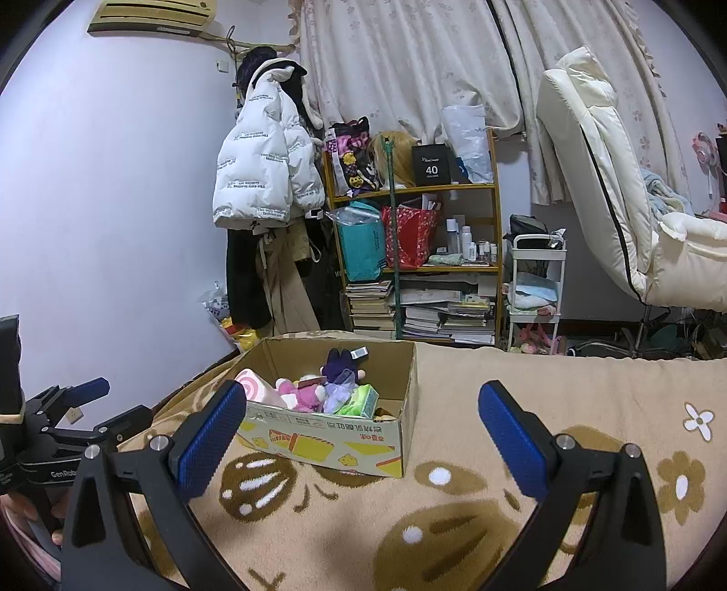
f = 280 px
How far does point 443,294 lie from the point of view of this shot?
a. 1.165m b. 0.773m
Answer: a
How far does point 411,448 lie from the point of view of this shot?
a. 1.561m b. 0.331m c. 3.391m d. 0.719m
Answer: b
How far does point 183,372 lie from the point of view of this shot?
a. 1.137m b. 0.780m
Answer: a
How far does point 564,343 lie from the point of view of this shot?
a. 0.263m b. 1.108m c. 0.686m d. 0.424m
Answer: b
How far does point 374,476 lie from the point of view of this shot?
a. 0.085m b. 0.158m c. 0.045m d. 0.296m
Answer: d
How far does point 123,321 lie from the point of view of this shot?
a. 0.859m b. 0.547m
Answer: a
